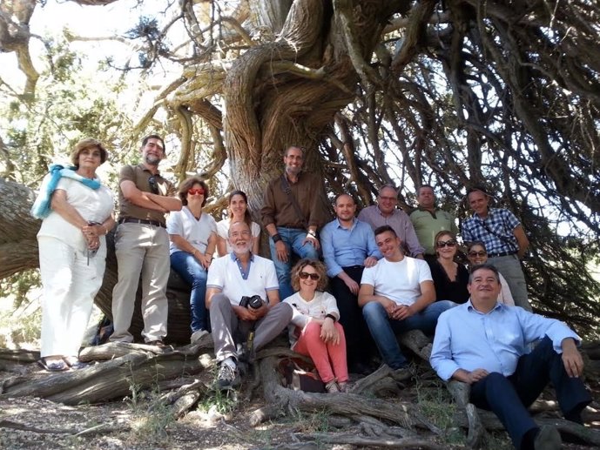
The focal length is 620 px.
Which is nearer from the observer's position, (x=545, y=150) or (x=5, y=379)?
(x=5, y=379)

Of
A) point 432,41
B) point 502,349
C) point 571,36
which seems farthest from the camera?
point 432,41

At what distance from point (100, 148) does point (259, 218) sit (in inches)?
76.0

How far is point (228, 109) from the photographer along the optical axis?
6.15m

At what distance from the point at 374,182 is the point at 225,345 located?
409 cm

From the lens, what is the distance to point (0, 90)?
6330mm

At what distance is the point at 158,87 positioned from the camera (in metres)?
8.47

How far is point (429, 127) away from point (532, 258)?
2.01m

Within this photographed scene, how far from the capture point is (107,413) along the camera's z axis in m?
3.83

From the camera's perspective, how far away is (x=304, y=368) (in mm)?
4648

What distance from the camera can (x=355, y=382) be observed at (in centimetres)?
448

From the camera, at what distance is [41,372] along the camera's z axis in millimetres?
4253

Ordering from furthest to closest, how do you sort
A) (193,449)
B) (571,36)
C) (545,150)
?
(545,150) → (571,36) → (193,449)

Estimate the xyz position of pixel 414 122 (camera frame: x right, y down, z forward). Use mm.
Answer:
(1405, -1266, 7606)

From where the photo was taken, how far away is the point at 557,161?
607 cm

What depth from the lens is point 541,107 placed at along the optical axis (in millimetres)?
6095

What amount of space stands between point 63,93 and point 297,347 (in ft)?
16.3

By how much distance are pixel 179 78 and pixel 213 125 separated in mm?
682

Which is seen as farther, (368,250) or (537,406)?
(368,250)

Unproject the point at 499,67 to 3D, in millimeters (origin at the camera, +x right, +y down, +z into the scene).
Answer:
(1833, -1449, 5677)

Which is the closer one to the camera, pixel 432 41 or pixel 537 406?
pixel 537 406

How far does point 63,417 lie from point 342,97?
4261 millimetres

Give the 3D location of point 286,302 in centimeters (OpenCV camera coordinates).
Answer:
(-10, 58, 465)
